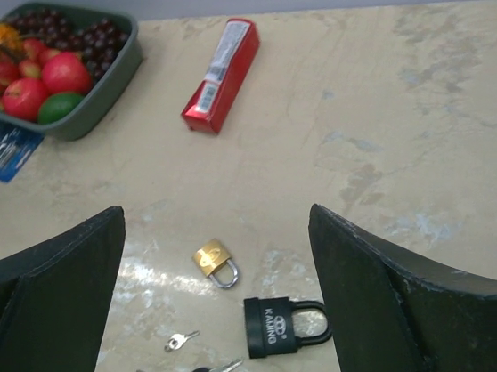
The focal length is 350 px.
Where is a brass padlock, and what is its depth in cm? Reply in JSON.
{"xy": [213, 256], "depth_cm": 40.7}
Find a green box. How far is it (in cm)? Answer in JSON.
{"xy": [80, 121], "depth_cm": 53.0}
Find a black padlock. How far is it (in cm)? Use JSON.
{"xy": [270, 332], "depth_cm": 34.1}
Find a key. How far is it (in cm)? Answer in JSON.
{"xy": [177, 339], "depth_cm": 38.4}
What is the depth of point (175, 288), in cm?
41.2
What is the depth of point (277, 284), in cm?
38.6
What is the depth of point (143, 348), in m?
0.39
